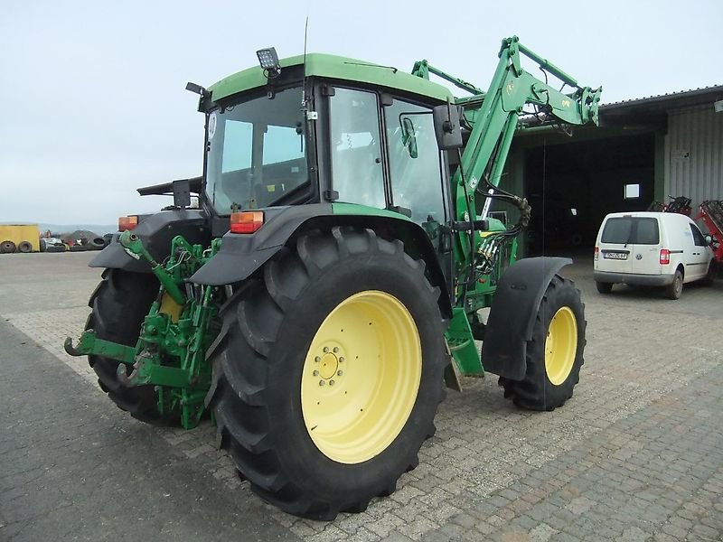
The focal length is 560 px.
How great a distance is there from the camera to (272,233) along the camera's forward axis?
110 inches

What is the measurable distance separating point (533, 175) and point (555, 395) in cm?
1786

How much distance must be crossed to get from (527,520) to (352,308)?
149 cm

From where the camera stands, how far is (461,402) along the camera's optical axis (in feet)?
16.2

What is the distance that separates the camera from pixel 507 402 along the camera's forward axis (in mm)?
4938

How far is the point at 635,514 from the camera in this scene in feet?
10.1

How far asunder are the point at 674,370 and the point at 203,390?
5.06m

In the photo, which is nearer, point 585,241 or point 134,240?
point 134,240

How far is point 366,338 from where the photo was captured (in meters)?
3.36

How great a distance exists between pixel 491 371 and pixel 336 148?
2130 mm

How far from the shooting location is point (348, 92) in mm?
3504

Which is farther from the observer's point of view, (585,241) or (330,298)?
(585,241)

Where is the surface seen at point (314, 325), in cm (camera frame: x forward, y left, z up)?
(279, 24, -27)

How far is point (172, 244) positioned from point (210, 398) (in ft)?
4.61

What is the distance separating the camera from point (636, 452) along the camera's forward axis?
3.91m

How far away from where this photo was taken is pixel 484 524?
298 centimetres

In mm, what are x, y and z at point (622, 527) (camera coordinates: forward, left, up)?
(2947, -1371, -1352)

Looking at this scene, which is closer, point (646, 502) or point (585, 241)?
point (646, 502)

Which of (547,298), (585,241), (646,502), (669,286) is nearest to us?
(646,502)

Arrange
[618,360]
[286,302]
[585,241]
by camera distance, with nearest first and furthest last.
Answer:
[286,302] < [618,360] < [585,241]

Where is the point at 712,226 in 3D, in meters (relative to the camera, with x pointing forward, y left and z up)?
(13.96, -8.75, 1.11)

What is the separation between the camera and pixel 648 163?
2681 cm

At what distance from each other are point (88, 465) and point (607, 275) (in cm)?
1108
